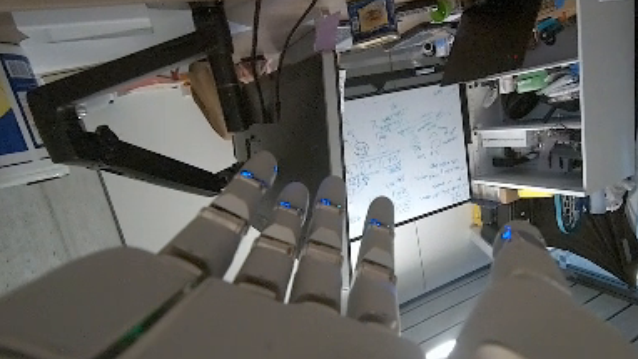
Operator: please estimate depth for the surface at (x=435, y=262)
Round it.
Robot: 2.8 metres
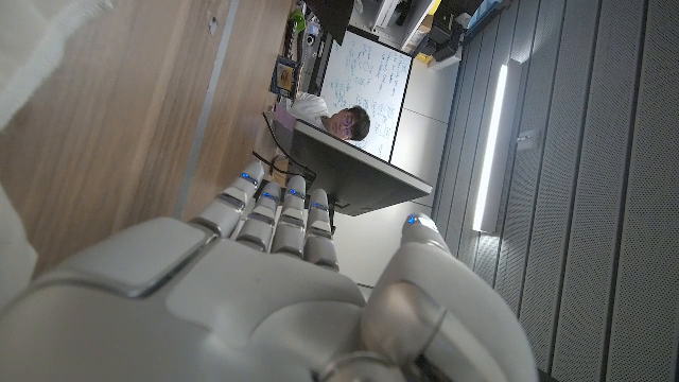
Operator: please estimate depth for the surface at (x=137, y=218)
Round it.
Robot: 0.2 metres
